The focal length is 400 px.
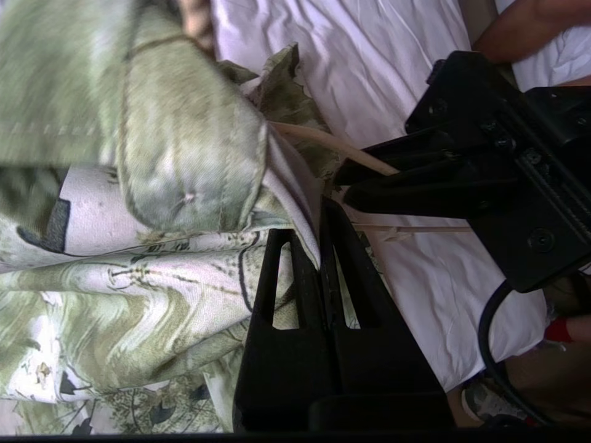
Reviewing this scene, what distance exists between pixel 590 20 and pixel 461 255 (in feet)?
2.586

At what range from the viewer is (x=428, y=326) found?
0.513 m

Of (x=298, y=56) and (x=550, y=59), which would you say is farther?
(x=550, y=59)

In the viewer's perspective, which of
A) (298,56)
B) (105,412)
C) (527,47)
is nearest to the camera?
(105,412)

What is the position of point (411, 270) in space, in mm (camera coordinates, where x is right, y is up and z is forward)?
(147, -63, 520)

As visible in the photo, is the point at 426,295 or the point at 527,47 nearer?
the point at 426,295

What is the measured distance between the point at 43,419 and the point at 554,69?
1250 mm

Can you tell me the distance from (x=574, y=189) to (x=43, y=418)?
0.394 metres

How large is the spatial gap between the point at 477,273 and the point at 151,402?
1.434 ft

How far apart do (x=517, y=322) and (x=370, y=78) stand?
15.85 inches

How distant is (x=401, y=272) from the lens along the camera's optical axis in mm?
512

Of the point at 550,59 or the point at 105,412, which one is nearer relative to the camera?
the point at 105,412

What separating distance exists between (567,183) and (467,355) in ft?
1.472

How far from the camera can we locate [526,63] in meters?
1.087

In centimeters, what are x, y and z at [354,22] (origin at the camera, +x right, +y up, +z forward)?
(7.9, 26.9, 54.7)

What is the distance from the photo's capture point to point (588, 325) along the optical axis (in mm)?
1243

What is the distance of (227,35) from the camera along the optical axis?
0.451 m

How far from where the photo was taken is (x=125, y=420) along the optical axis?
34.2cm

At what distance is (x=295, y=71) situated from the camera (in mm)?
455

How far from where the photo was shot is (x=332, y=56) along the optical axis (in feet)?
1.696

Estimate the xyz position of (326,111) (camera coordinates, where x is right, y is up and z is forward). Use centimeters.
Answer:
(3.7, 13.5, 49.5)

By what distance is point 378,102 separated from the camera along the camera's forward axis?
54.4cm

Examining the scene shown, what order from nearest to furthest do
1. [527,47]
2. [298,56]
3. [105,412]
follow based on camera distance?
[105,412]
[298,56]
[527,47]
